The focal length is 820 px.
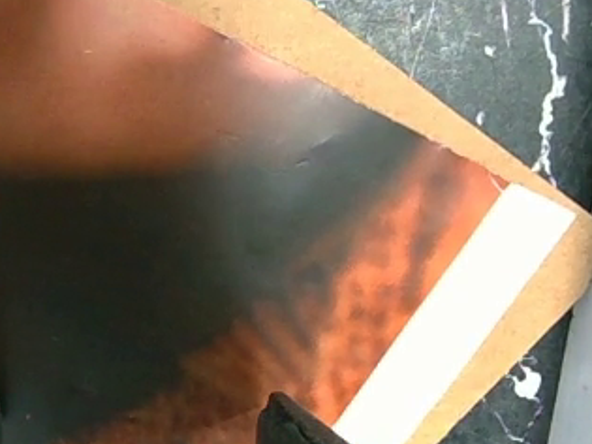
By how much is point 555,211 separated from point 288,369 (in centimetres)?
5.6

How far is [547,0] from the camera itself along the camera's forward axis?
0.144 meters

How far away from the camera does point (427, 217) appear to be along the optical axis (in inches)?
5.95

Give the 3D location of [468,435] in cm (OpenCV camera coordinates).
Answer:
(3.7, 4.6, 18.2)

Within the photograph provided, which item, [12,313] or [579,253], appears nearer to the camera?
[12,313]

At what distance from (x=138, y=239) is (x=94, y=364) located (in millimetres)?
26

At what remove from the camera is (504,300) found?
163mm

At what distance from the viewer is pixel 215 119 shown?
132 millimetres

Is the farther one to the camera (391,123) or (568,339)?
(568,339)

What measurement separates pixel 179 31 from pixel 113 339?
0.181 ft

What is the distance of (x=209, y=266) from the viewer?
14.3 cm

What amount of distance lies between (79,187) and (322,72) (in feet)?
0.140

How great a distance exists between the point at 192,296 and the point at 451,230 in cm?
4.8

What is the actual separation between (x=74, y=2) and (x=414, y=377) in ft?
0.316

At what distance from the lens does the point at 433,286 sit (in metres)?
0.158

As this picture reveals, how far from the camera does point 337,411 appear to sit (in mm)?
165

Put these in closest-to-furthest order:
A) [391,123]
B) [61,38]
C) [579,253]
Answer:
[61,38] → [391,123] → [579,253]

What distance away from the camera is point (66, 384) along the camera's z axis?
0.144m

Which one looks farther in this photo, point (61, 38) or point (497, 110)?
point (497, 110)

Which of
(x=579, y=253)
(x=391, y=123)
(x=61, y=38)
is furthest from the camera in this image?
(x=579, y=253)

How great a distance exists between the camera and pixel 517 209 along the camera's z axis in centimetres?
15.5

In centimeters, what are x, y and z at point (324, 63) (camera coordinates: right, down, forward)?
(0.4, -2.5, 13.4)

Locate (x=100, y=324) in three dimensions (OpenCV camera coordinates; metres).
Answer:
(-0.035, 0.018, 0.141)
